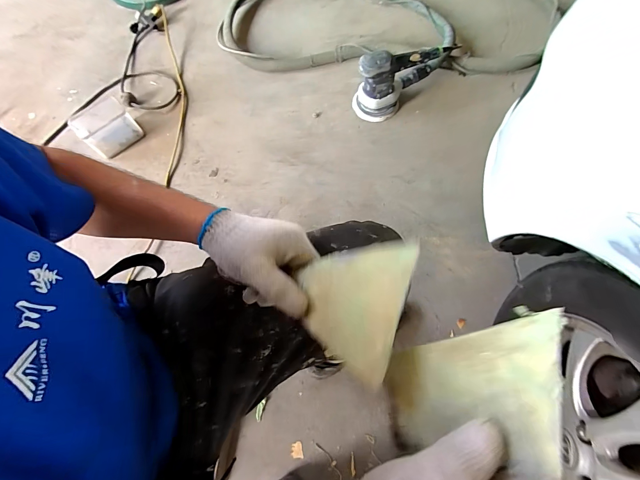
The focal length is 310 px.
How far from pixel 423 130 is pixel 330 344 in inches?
35.67

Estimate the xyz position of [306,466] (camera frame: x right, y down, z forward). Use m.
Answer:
(-0.030, 0.496, 0.688)

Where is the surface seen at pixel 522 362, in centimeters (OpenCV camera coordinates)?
(11.0, 6.6, 17.1)

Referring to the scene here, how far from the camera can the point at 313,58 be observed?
3.525 ft

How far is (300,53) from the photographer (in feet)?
3.82

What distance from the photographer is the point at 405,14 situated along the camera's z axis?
1.12 meters

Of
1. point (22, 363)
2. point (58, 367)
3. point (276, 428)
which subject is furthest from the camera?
point (276, 428)

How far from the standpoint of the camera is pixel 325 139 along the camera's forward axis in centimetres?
99.3

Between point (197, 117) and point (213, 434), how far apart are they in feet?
3.11

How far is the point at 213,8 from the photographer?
1247 millimetres

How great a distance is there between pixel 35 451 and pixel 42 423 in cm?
1.4

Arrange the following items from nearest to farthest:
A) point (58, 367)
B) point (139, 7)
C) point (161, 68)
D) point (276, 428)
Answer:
1. point (58, 367)
2. point (276, 428)
3. point (161, 68)
4. point (139, 7)

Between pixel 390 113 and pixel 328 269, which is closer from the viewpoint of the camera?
pixel 328 269

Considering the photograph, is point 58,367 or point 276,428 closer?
point 58,367

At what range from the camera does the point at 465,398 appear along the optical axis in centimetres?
19.5

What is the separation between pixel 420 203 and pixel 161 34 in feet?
3.68

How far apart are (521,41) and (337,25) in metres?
0.64

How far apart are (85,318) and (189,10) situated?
140.7 cm

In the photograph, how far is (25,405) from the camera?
0.603 feet

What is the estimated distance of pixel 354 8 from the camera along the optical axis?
3.782ft

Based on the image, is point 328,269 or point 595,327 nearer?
point 328,269

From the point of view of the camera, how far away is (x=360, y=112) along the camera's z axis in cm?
101.7

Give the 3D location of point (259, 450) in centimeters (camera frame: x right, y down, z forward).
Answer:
(-13.6, 47.1, 70.1)
